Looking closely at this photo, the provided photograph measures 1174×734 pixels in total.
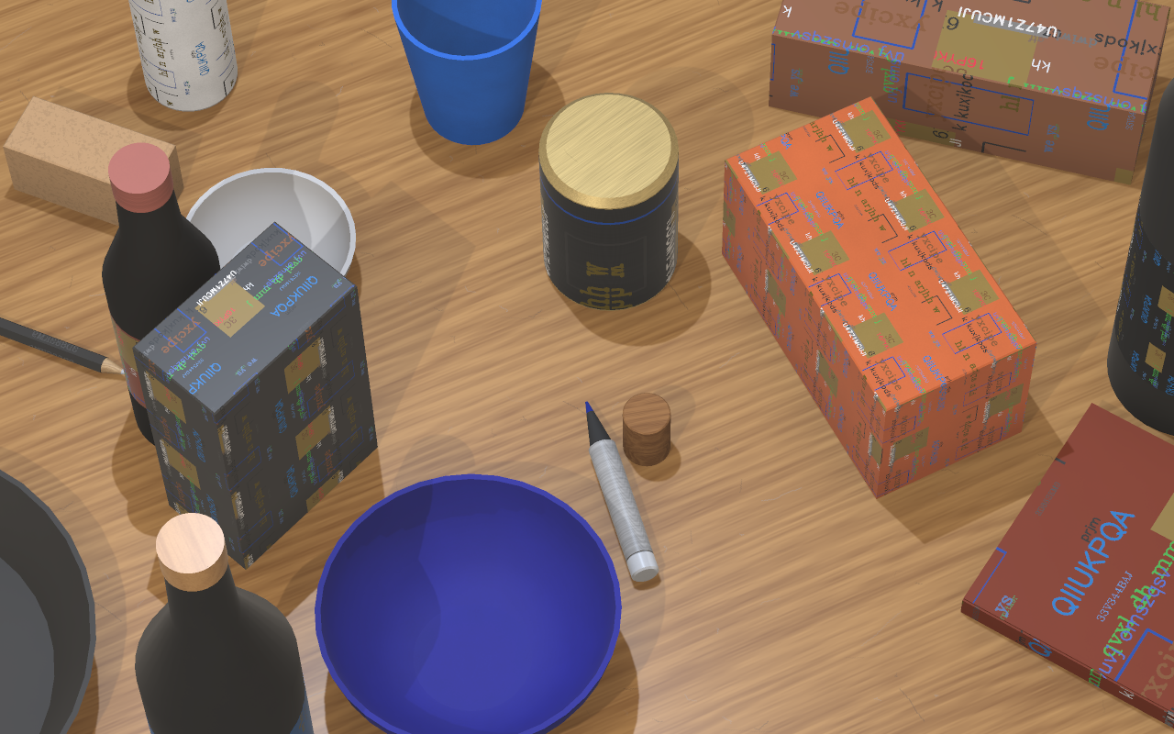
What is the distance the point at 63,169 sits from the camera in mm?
2020

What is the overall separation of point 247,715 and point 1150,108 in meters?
0.690

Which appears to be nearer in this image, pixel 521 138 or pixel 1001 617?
pixel 1001 617

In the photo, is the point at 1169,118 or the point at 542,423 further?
the point at 542,423

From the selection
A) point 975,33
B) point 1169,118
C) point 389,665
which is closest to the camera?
point 1169,118

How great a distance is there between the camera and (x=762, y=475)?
196.3cm

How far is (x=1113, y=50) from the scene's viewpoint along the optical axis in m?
2.016

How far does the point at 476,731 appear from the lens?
1879 mm

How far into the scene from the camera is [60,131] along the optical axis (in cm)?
203.0

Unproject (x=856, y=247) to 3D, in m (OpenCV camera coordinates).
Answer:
(0.141, -0.063, 1.924)

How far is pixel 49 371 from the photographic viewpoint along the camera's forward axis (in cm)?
200.3

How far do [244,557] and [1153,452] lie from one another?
483 mm

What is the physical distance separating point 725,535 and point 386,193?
287 millimetres

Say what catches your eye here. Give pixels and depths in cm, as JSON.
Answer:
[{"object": "cylinder", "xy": [647, 429], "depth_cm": 193.7}]

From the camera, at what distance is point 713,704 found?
1.895 metres

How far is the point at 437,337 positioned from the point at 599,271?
10.1cm

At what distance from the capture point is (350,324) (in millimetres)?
1856

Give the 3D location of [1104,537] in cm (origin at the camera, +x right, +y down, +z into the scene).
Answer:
(27.1, 8.9, 192.5)
